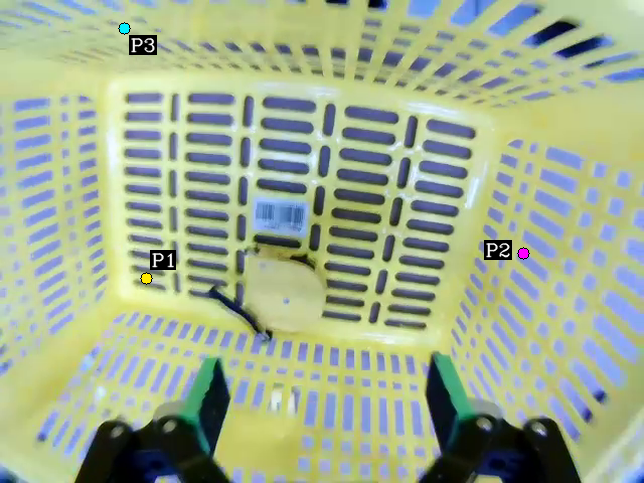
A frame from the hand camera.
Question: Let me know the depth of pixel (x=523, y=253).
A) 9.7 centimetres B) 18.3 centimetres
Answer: B) 18.3 centimetres

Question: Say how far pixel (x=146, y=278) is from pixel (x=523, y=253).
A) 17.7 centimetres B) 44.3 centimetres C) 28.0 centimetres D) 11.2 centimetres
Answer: C) 28.0 centimetres

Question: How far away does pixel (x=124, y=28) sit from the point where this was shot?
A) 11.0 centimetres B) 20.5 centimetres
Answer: A) 11.0 centimetres

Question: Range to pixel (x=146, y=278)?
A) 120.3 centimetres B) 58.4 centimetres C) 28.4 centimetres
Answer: C) 28.4 centimetres

